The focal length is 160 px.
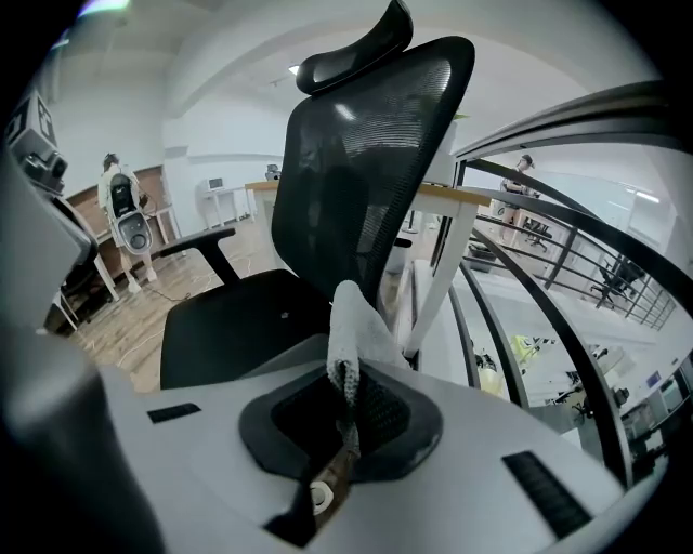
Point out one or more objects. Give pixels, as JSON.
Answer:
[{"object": "mesh backrest", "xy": [363, 150]}, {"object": "cloth", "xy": [352, 324]}]

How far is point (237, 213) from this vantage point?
10.074ft

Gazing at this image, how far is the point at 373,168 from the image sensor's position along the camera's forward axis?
0.217 meters

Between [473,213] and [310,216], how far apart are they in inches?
16.47

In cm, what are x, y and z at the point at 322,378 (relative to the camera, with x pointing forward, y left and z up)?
(8.1, 1.4, -5.4)

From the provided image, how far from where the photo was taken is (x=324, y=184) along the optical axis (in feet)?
0.988

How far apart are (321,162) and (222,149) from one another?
3781 mm

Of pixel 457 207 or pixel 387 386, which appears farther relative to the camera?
pixel 457 207

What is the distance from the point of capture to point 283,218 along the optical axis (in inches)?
17.42

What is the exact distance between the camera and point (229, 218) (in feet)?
9.577

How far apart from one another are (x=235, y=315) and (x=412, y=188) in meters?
0.478

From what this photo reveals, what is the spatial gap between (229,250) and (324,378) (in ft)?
7.759

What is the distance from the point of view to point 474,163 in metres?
0.753

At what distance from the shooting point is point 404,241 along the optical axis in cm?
133.8

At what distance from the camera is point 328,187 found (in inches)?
11.57

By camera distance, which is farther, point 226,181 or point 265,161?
point 265,161

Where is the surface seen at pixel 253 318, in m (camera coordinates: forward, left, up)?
(0.381, 0.243, -0.101)

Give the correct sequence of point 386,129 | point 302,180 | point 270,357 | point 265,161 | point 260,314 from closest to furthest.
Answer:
point 386,129
point 270,357
point 302,180
point 260,314
point 265,161
